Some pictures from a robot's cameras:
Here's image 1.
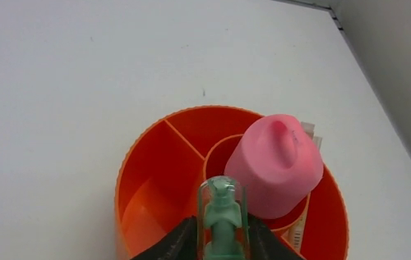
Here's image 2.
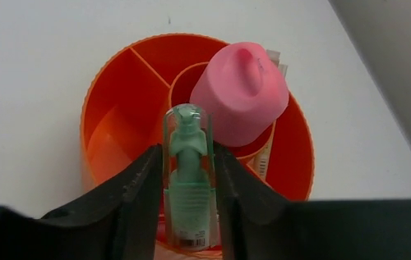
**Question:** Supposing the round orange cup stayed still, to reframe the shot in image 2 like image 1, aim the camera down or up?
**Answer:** up

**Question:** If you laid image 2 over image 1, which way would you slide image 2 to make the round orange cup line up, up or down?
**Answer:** down

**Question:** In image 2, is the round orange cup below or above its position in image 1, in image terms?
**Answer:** above

